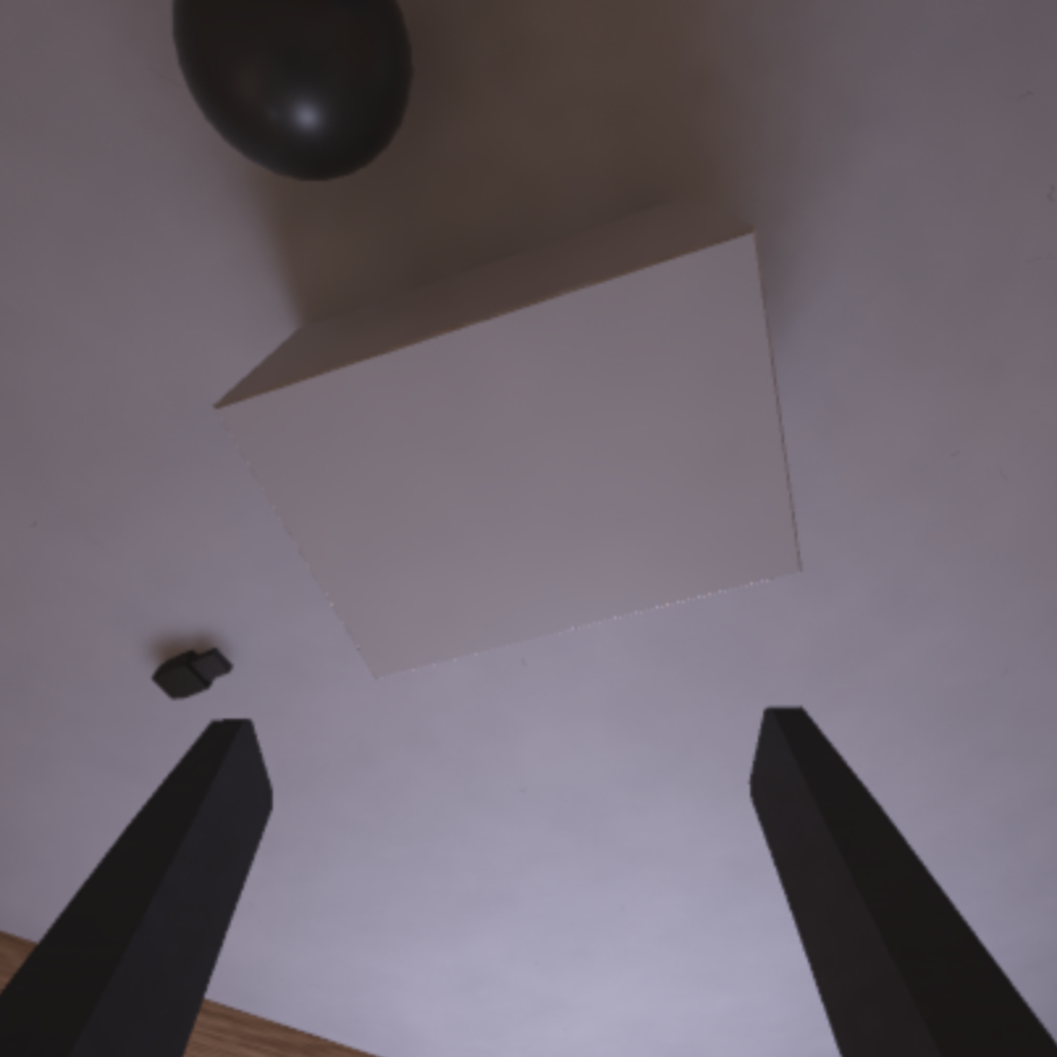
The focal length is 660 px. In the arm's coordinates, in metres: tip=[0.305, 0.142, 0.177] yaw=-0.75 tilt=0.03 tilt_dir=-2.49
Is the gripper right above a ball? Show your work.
Ball: pixel (292, 43)
Going straight down, the gripper lands at: (515, 465)
Offset right in the image ≈ -0.044 m
Offset up in the image ≈ 0.089 m
Image right, in the arm's axes = (cos(yaw), sin(yaw)) = (cos(-0.75), sin(-0.75)) = (0.732, -0.682)
Image up, in the arm's axes = (-sin(yaw), cos(yaw)) = (0.682, 0.732)
Move = offset right × image right + offset up × image up = -0.044 × (0.732, -0.682) + 0.089 × (0.682, 0.732) = (0.028, 0.095) m
Goal = tip + move = (0.305, 0.142) + (0.028, 0.095) = (0.333, 0.237) m
Length of the move = √(0.028² + 0.095²) = 0.099 m
Lined up (within 0.02 m)? 0.099 ≥ 0.02, so no
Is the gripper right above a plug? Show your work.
Plug: pixel (190, 672)
Going straight down, the gripper lands at: (515, 465)
Offset right in the image ≈ -0.143 m
Offset up in the image ≈ -0.125 m
Image right, in the arm's axes = (cos(yaw), sin(yaw)) = (cos(-0.75), sin(-0.75)) = (0.732, -0.682)
Image up, in the arm's axes = (-sin(yaw), cos(yaw)) = (0.682, 0.732)
Move = offset right × image right + offset up × image up = -0.143 × (0.732, -0.682) + (-0.125) × (0.682, 0.732) = (-0.190, 0.006) m
Goal = tip + move = (0.305, 0.142) + (-0.190, 0.006) = (0.115, 0.148) m
Length of the move = √((-0.190)² + 0.006²) = 0.190 m
Lined up (within 0.02 m)? 0.190 ≥ 0.02, so no
